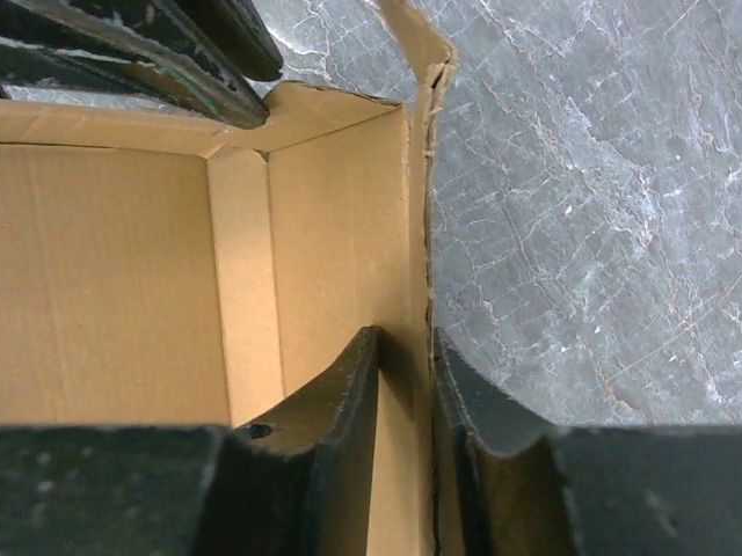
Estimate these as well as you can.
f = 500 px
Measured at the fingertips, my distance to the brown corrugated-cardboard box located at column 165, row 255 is 12.7 centimeters.
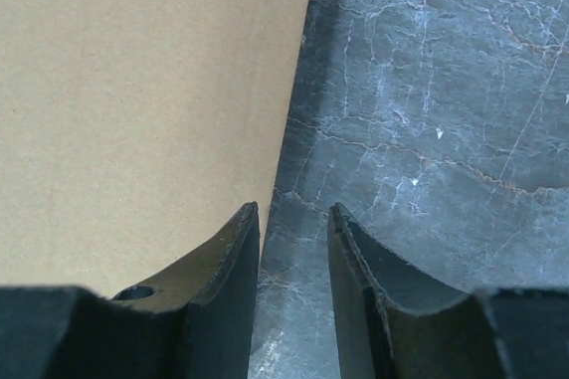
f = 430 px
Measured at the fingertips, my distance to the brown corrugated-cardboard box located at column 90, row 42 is 11.9 centimeters.
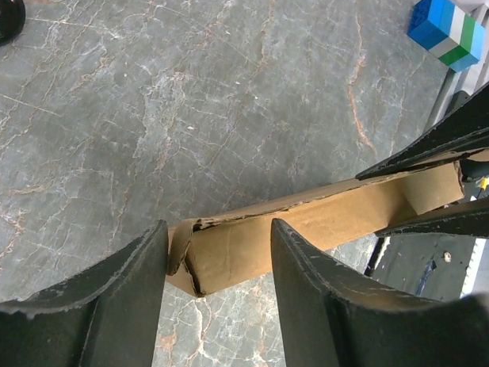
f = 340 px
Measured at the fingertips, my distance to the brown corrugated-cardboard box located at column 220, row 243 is 1.1 centimeters.
